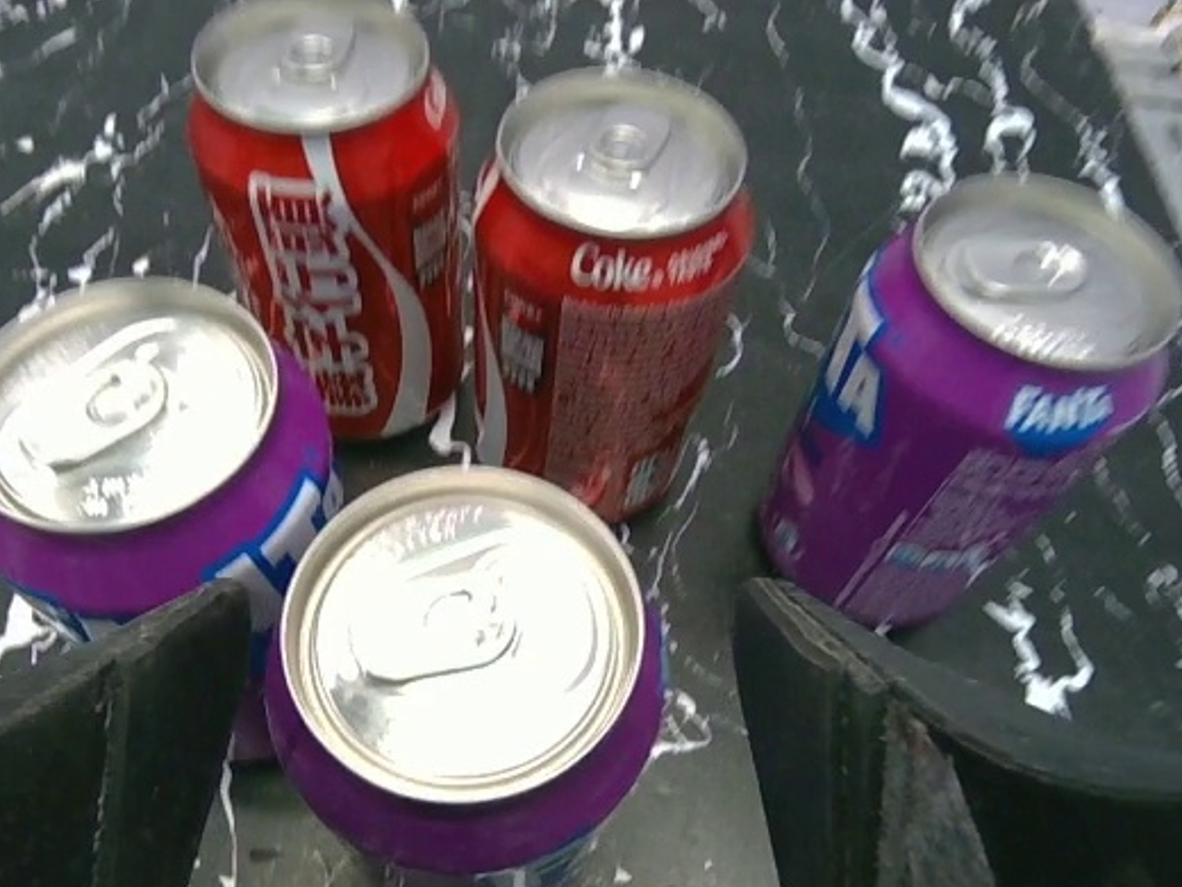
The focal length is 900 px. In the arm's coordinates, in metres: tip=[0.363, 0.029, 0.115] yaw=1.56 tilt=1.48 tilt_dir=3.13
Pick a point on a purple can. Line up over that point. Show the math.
Purple can: at (469, 669)
Spot straight below the gripper: (494, 595)
Error right in the picture ≈ -0.004 m
Error up in the picture ≈ -0.018 m
Picture right, in the arm's axes = (cos(yaw), sin(yaw)) = (cos(1.56), sin(1.56)) = (0.011, 1.000)
Picture up, in the arm's axes = (-sin(yaw), cos(yaw)) = (-1.000, 0.011)
Move = error right * picture right + error up * picture up = -0.004 * (0.011, 1.000) + (-0.018) * (-1.000, 0.011) = (0.018, -0.004) m
Target = tip + move = (0.363, 0.029) + (0.018, -0.004) = (0.381, 0.025) m
Length of the move = sqrt(0.018^2 + (-0.004)^2) = 0.018 m
Lined up before the move (within 0.02 m)? 0.018 < 0.02, so yes
